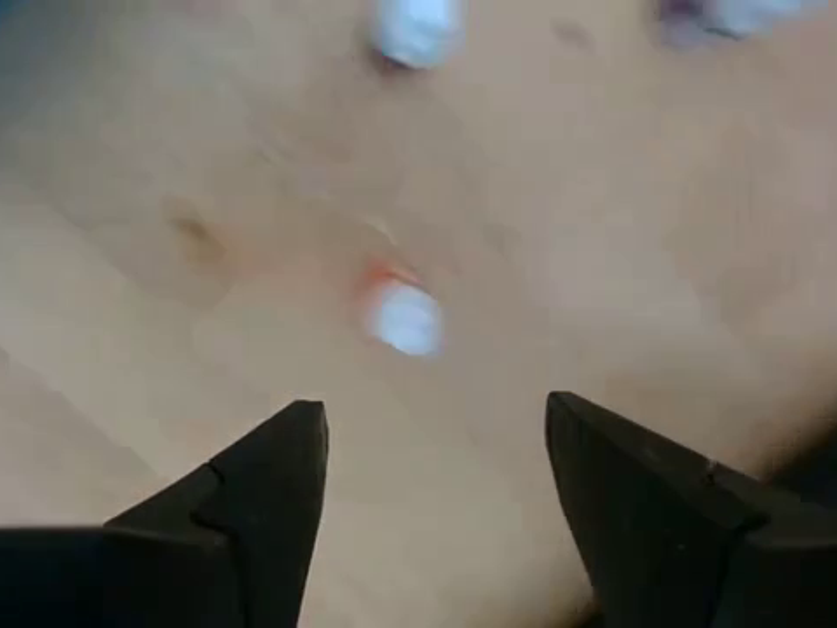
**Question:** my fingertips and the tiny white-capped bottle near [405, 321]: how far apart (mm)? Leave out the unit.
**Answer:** 85

